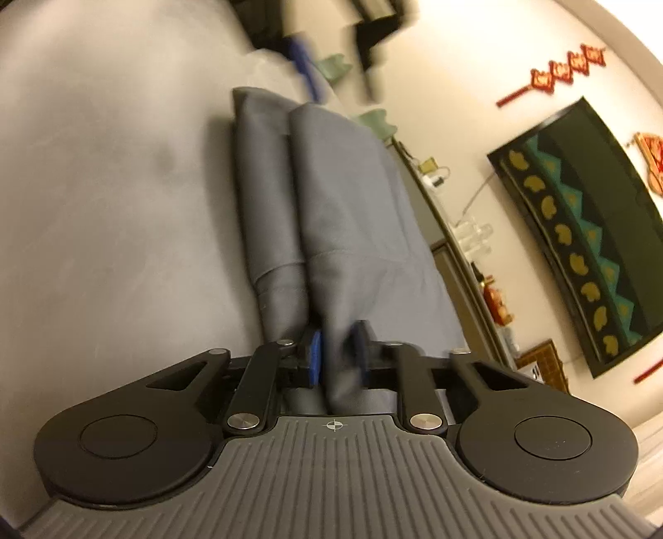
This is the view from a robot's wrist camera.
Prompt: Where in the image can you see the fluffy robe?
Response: not in view

